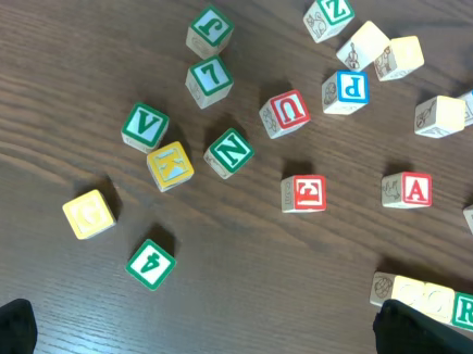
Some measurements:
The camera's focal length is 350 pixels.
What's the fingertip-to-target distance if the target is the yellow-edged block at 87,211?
The fingertips are 201 millimetres from the yellow-edged block at 87,211.
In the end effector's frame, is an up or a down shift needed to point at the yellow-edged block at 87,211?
In the end effector's frame, pointing straight at the yellow-edged block at 87,211 requires the gripper to move down.
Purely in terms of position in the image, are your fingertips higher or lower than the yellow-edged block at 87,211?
The fingertips are lower in the image.
